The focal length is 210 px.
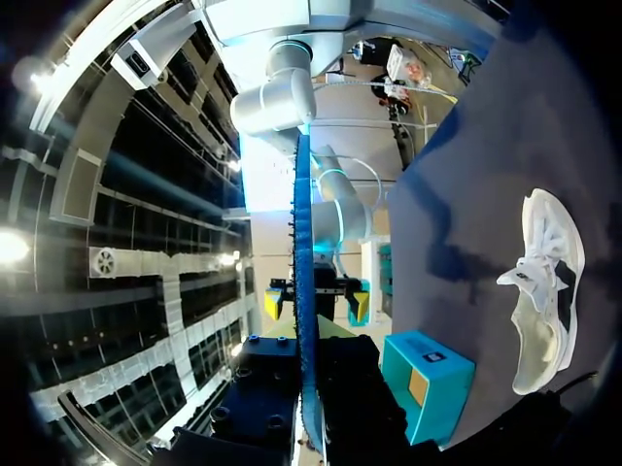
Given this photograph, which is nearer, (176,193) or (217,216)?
(176,193)

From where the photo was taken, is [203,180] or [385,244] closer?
[385,244]

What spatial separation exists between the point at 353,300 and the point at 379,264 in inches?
62.50

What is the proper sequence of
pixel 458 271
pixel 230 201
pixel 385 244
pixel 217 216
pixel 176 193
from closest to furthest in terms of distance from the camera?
pixel 458 271 < pixel 385 244 < pixel 176 193 < pixel 217 216 < pixel 230 201

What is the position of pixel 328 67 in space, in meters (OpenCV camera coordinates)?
(0.065, -0.558, 0.500)

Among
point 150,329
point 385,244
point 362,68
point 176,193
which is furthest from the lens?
point 176,193

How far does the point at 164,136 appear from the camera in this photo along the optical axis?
10.917ft

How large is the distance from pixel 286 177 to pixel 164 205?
12.129ft

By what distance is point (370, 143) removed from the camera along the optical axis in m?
2.247

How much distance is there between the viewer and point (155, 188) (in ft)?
10.937

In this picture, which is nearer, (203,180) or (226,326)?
(203,180)

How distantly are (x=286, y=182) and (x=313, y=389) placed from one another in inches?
73.29

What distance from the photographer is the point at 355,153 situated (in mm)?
2248

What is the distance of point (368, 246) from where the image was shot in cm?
175.8

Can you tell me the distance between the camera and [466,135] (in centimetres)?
34.1

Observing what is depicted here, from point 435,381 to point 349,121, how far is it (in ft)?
8.719

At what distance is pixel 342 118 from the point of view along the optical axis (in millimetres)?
2245

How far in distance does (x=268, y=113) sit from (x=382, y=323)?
5.752ft

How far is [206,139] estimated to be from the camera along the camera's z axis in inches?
181.17

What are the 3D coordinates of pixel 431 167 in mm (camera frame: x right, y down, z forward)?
(392, -225, 544)

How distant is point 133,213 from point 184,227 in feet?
4.975

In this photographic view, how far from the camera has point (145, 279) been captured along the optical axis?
3.133m

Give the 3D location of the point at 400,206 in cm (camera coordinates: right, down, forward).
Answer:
(41.4, -14.2, 85.6)
